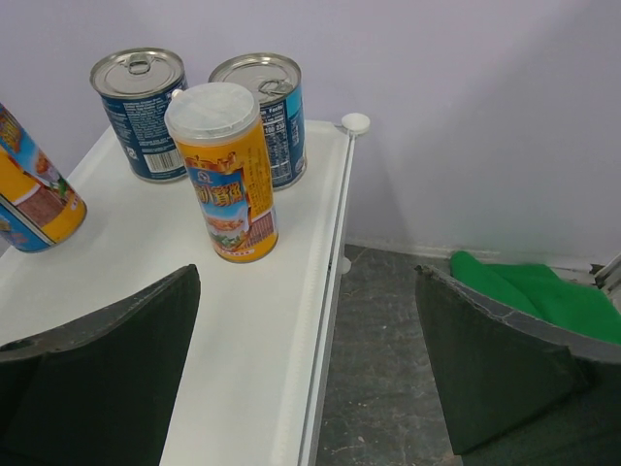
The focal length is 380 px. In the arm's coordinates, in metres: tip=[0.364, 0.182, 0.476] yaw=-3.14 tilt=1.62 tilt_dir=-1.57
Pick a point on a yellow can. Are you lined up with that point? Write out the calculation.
Yellow can: at (212, 118)
Going straight down, the gripper lands at: (310, 404)
Error right in the picture ≈ -0.063 m
Error up in the picture ≈ 0.138 m
Picture right, in the arm's axes = (cos(yaw), sin(yaw)) = (cos(-3.14), sin(-3.14)) = (-1.000, -0.002)
Picture up, in the arm's axes = (-sin(yaw), cos(yaw)) = (0.002, -1.000)
Move = error right × picture right + error up × picture up = -0.063 × (-1.000, -0.002) + 0.138 × (0.002, -1.000) = (0.063, -0.138) m
New position = tip + move = (0.364, 0.182) + (0.063, -0.138) = (0.427, 0.044) m
Length of the move = √(0.063² + (-0.138)²) = 0.152 m
Lined up (within 0.02 m)? 0.152 ≥ 0.02, so no
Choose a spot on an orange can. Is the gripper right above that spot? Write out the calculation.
Orange can: at (42, 209)
Going straight down, the gripper lands at: (310, 404)
Error right in the picture ≈ -0.204 m
Error up in the picture ≈ 0.119 m
Picture right, in the arm's axes = (cos(yaw), sin(yaw)) = (cos(-3.14), sin(-3.14)) = (-1.000, -0.002)
Picture up, in the arm's axes = (-sin(yaw), cos(yaw)) = (0.002, -1.000)
Move = error right × picture right + error up × picture up = -0.204 × (-1.000, -0.002) + 0.119 × (0.002, -1.000) = (0.204, -0.119) m
New position = tip + move = (0.364, 0.182) + (0.204, -0.119) = (0.568, 0.063) m
Length of the move = √(0.204² + (-0.119)²) = 0.236 m
Lined up (within 0.02 m)? 0.236 ≥ 0.02, so no
